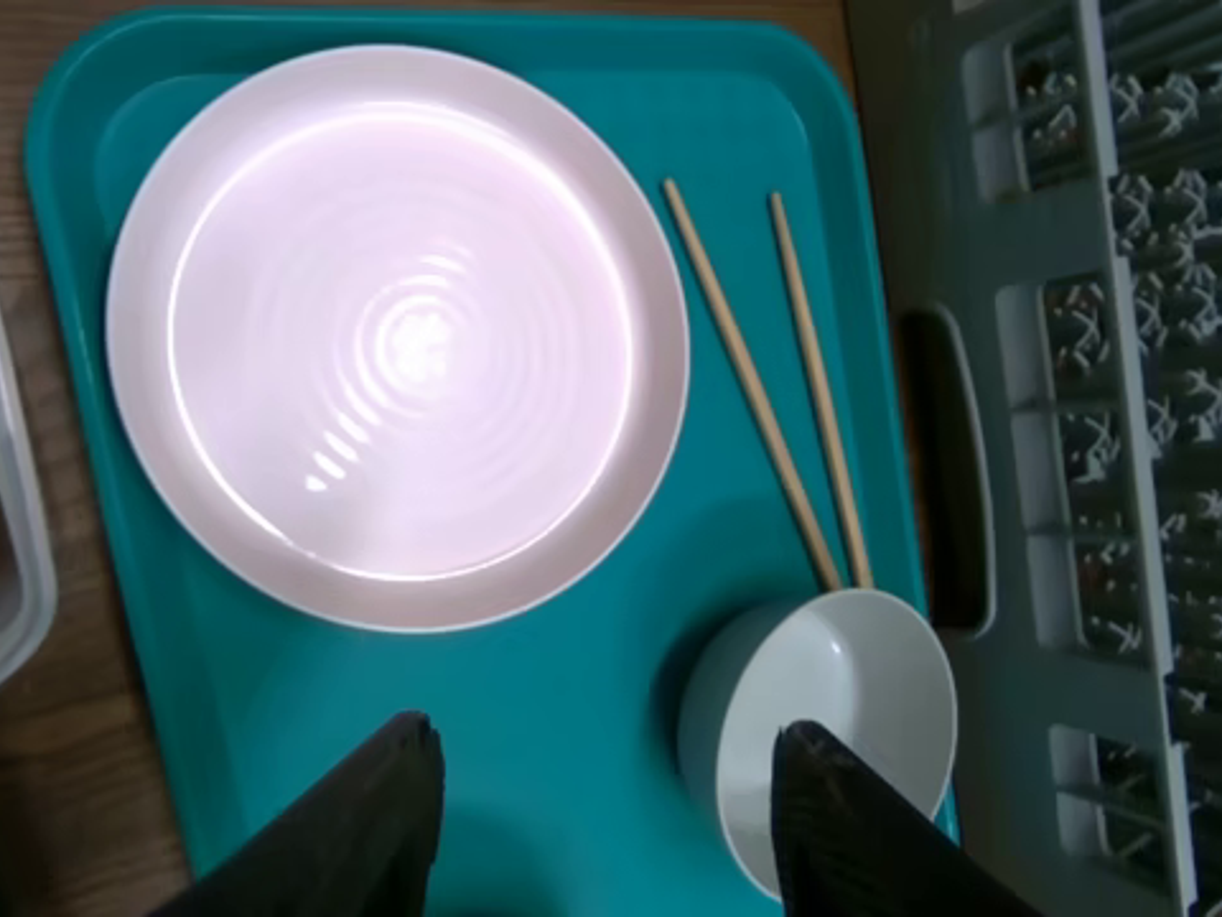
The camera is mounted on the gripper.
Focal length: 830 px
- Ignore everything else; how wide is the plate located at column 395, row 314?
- 18.5 centimetres
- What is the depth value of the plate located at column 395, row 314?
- 27.6 centimetres
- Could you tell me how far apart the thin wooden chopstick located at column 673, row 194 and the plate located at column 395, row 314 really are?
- 12.3 centimetres
